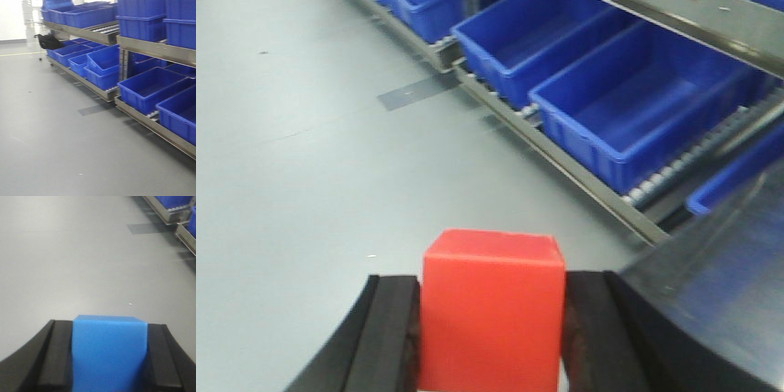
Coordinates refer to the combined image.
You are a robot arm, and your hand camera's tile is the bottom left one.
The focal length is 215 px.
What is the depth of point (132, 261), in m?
1.582
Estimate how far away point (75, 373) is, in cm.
11.1
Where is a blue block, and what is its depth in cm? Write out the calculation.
Pixel: (109, 356)
Edges: (72, 355), (144, 358)
Span in the image = √((144 − 72)² + (358 − 355)²) = 72 px
Real span ≈ 3.8 cm
Distance = focal length × real span ÷ span in the image = 215 × 3.8 ÷ 72 = 11.3 cm
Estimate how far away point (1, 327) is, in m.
1.096
